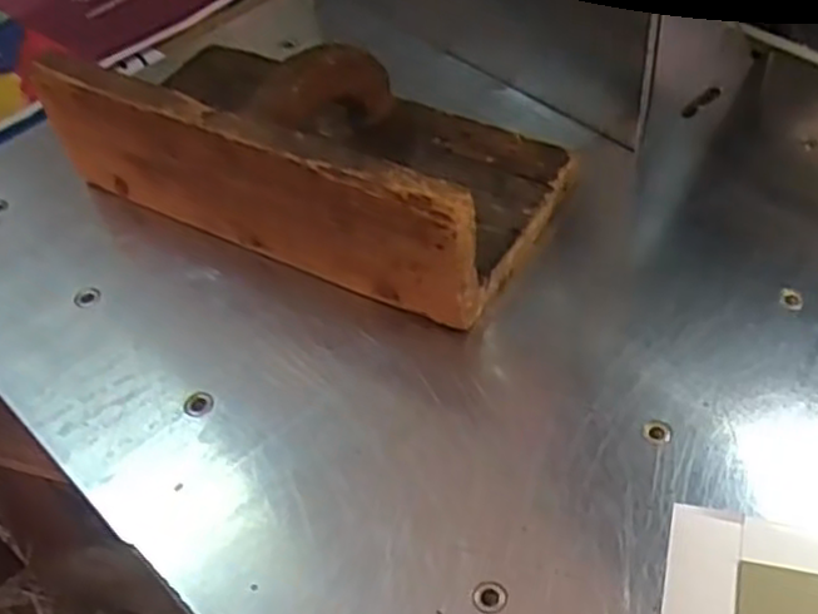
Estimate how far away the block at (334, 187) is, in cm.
57.8
